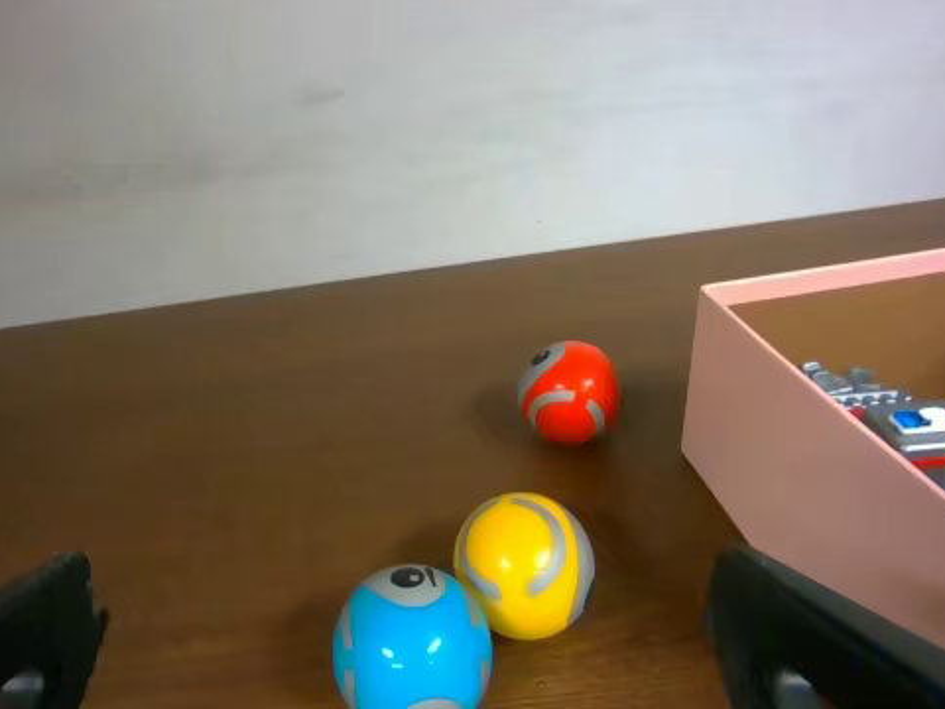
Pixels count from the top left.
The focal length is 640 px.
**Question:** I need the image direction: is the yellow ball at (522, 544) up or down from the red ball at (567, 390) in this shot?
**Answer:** down

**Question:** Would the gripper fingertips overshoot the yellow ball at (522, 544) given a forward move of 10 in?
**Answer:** yep

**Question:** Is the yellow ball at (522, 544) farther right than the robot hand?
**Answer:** yep

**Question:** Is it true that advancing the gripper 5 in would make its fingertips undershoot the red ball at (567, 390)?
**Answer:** yep

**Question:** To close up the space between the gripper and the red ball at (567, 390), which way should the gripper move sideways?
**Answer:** right

